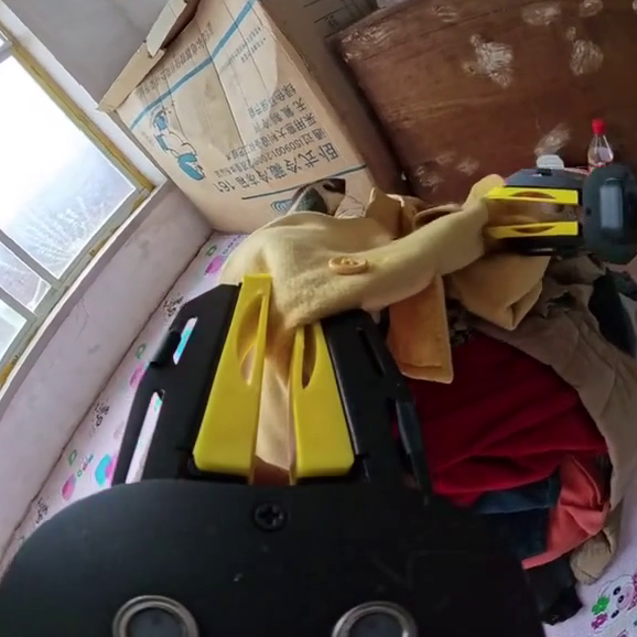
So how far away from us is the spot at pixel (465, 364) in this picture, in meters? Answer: 0.355 m
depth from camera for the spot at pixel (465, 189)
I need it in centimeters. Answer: 79.5 cm
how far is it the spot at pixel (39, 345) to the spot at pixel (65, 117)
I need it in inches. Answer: 47.3 in
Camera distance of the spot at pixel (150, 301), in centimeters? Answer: 144.5 cm
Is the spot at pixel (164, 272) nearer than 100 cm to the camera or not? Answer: No
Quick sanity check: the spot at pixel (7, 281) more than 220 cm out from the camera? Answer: No
